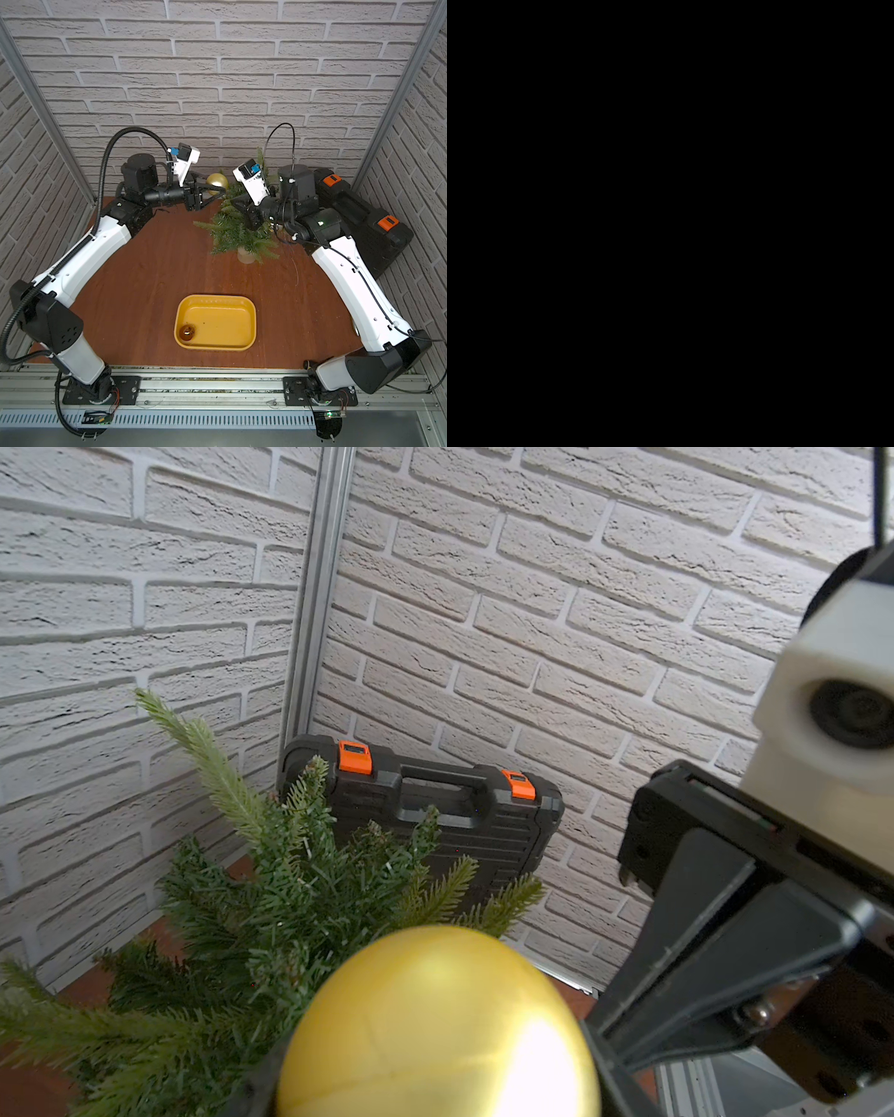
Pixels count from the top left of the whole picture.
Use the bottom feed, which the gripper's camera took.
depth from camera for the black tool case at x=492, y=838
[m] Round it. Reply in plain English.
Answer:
That's 0.60 m.
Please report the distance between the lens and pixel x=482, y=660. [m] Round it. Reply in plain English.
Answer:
Estimated at 0.66 m.
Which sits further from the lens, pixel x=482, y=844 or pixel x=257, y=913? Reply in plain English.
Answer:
pixel x=482, y=844
